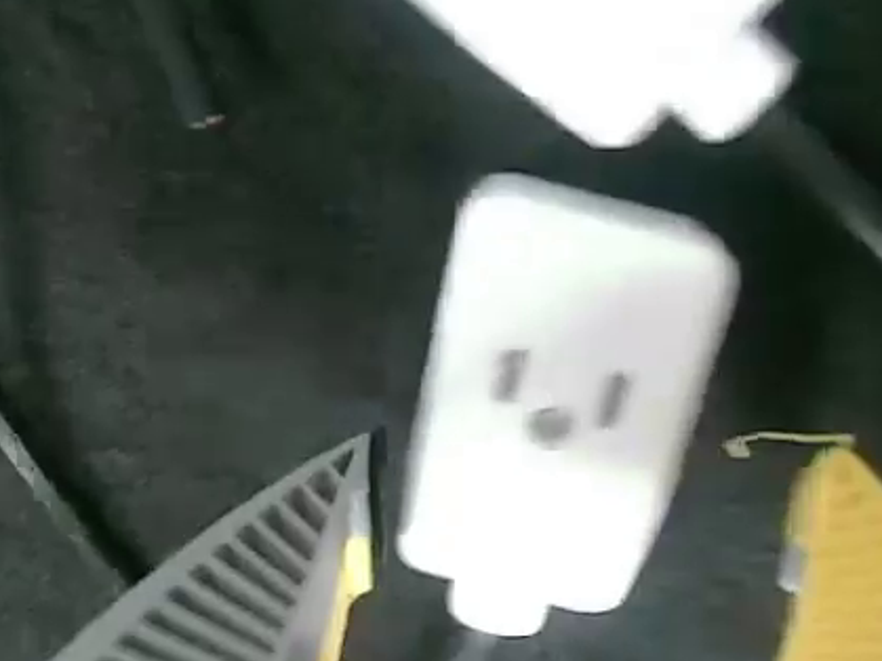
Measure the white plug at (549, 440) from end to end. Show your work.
Physical size ≈ 6.1 cm
Opposite edges: (499, 635), (611, 201)
Size in the image = sqrt((611 - 499)^2 + (635 - 201)^2) = 448 px
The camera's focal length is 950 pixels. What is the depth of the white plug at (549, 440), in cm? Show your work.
Distance from the camera = focal length * physical size / size in the image = 950 * 6.1 / 448 = 12.9 cm
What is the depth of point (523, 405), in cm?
12.5
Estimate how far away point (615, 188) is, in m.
0.138
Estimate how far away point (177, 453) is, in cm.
17.3
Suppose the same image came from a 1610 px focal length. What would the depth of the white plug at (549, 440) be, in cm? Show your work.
Distance from the camera = focal length * physical size / size in the image = 1610 * 6.1 / 448 = 21.9 cm
